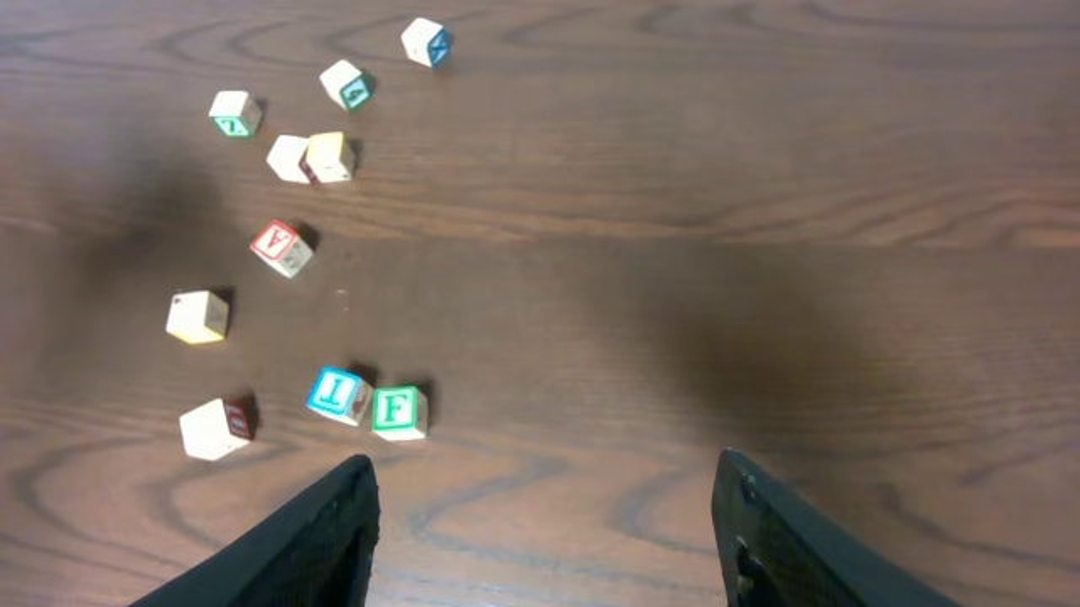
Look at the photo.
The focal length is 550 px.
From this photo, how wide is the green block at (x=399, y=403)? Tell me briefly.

Probably around 3.5 cm.

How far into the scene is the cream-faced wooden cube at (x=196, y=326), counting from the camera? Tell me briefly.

41.5 cm, roughly.

